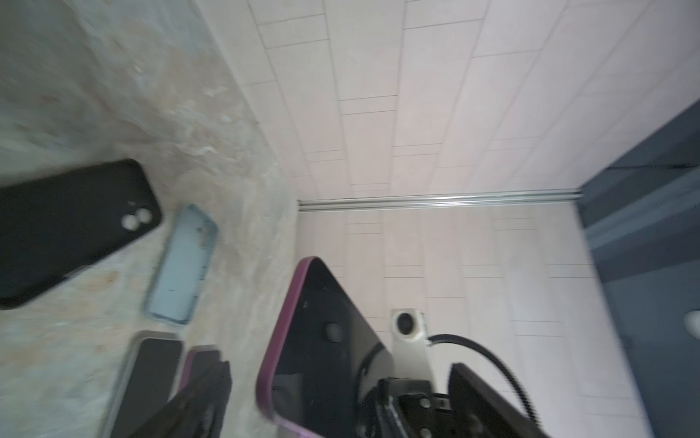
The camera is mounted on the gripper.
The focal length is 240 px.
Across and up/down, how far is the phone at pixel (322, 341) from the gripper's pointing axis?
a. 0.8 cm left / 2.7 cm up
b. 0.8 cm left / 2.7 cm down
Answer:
b
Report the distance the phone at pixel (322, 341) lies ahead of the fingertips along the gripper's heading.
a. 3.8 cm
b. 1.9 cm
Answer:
a
